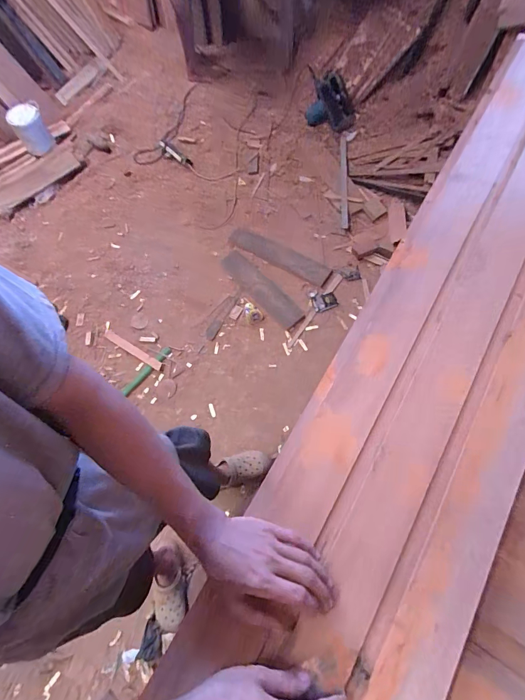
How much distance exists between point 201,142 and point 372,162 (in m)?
1.08

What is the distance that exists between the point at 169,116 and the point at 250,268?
1.27m

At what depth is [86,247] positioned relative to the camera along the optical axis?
202.3cm

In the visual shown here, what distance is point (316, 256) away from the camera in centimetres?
179.7

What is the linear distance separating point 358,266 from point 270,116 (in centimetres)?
143.3

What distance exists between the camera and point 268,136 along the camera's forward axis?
2268 mm

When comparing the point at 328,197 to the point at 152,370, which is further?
the point at 328,197

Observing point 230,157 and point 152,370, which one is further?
point 230,157

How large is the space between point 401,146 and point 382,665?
2.21 m

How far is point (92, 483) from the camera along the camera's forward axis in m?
0.44

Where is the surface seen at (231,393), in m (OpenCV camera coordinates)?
(-0.133, 0.193, 1.567)

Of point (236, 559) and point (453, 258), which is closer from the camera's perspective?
point (236, 559)

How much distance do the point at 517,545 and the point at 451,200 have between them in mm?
537

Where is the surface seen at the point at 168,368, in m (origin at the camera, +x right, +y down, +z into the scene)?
(-0.431, 0.085, 1.639)

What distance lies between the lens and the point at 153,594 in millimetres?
1189

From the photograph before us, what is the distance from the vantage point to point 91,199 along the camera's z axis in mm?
2233

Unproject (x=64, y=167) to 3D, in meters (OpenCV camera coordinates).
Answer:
(-1.263, -1.169, 2.329)

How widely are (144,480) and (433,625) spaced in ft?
1.14

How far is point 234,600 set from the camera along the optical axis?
37.6 centimetres

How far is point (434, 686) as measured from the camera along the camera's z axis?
0.34 metres

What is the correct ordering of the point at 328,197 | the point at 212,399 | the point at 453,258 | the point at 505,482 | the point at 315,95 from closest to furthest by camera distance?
the point at 505,482 < the point at 453,258 < the point at 212,399 < the point at 328,197 < the point at 315,95

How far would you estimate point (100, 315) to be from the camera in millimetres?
1850

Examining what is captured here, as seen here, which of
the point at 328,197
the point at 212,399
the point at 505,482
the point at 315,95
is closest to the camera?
the point at 505,482
